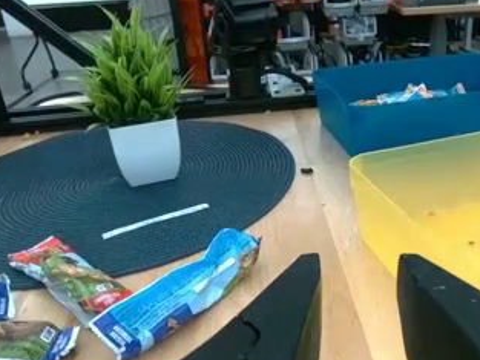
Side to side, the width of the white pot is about 63 mm.
